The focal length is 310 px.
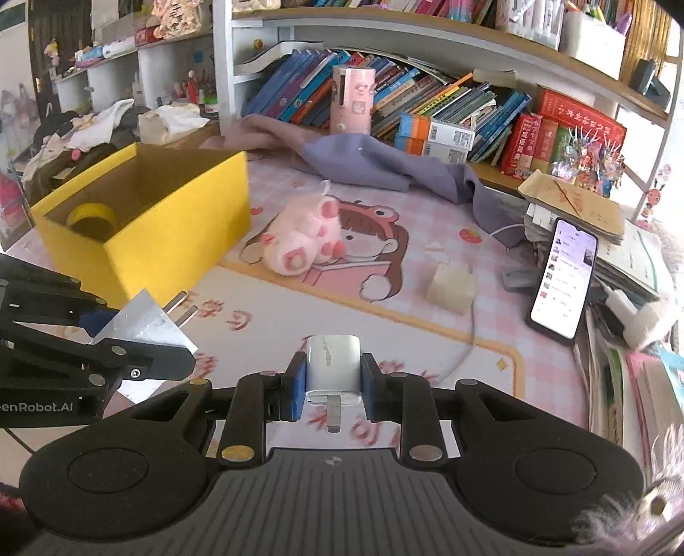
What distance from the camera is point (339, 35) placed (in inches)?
25.15

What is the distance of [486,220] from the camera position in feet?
1.535

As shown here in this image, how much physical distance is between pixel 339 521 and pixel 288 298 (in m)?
0.308

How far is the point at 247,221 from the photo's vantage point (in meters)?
0.415

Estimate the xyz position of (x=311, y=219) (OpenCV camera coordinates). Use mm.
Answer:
(-21, -72, 342)

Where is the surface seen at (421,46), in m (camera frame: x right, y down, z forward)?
(0.211, -0.554, 0.565)

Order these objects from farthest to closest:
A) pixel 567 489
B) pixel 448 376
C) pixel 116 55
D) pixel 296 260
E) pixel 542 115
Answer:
pixel 116 55 > pixel 542 115 > pixel 296 260 > pixel 448 376 > pixel 567 489

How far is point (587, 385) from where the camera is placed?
25.8cm

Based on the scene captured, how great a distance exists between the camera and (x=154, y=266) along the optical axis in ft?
0.909

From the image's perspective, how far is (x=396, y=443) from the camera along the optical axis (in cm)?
23.3

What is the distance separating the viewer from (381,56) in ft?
1.718

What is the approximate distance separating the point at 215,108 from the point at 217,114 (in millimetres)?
22

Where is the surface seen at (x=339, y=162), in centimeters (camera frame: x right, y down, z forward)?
(1.5, -20.9, 51.4)

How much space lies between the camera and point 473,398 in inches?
3.00

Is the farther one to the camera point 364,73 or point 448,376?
point 364,73

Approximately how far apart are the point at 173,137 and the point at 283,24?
1.220ft

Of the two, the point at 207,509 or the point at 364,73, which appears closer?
the point at 207,509

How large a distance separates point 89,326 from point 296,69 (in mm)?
684

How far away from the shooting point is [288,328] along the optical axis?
1.030ft

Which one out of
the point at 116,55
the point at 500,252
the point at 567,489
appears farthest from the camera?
the point at 116,55

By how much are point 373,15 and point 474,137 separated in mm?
312

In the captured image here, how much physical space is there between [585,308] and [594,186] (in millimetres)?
322

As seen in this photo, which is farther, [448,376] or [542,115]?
[542,115]
